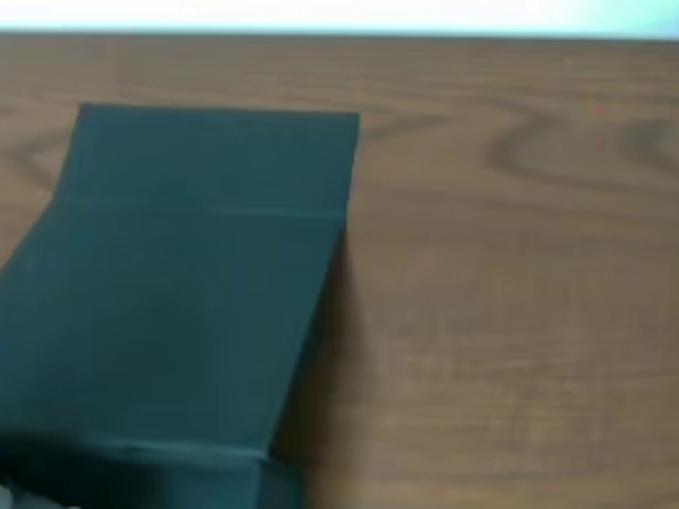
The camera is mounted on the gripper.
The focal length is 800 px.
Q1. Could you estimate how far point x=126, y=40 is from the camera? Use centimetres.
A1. I'd say 62.3 centimetres.

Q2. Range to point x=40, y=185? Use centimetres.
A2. Maybe 58.8 centimetres.

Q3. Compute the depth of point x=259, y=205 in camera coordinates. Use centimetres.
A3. About 54.3 centimetres from the camera.

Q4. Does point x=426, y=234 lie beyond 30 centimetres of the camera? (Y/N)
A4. Y

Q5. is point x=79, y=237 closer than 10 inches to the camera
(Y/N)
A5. N

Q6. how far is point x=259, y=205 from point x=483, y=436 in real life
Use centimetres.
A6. About 21.1 centimetres apart.

